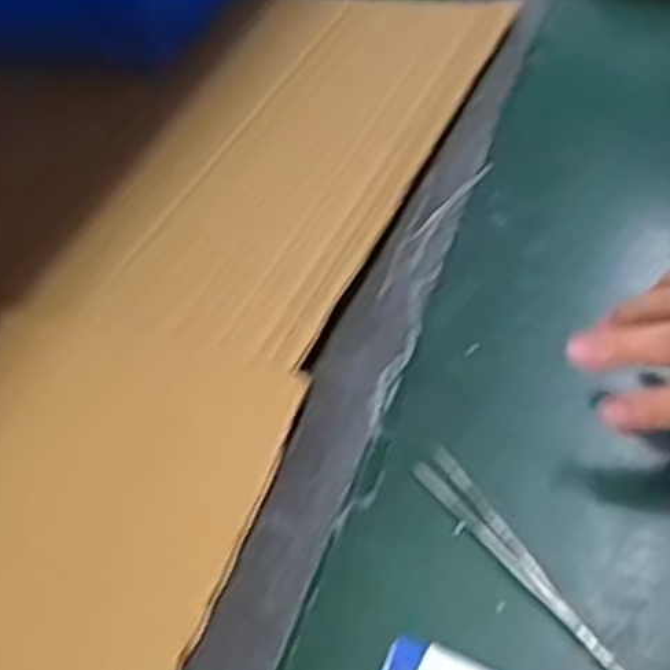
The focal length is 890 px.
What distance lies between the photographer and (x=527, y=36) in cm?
65.0

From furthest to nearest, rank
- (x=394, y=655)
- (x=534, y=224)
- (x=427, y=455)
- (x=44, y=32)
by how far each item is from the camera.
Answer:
(x=44, y=32), (x=534, y=224), (x=427, y=455), (x=394, y=655)

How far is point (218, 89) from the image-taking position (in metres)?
0.784

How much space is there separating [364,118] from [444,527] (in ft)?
1.156

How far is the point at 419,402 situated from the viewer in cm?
46.0

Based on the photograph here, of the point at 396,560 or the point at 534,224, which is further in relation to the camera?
the point at 534,224

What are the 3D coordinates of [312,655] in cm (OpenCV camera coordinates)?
(-0.8, 12.7, 39.6)

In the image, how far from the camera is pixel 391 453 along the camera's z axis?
0.446m

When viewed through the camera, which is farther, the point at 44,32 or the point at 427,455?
the point at 44,32

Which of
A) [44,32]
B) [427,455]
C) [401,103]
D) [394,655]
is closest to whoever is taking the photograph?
[394,655]

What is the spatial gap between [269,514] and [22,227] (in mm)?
495

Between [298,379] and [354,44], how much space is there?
1.153ft

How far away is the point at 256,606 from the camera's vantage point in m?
0.412

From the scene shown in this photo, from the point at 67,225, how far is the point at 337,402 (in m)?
0.452

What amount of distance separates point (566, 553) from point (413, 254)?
0.197 meters

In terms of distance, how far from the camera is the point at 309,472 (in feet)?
1.480

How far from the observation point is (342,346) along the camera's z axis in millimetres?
494

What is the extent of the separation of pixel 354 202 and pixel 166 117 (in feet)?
1.033

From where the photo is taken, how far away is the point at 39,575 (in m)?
0.472

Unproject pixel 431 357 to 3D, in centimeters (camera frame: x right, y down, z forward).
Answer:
(5.2, 1.0, 47.7)

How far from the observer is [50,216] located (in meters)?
0.828

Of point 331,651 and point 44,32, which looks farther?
point 44,32

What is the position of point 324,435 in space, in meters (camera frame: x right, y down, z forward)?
(-0.004, 0.047, 0.462)
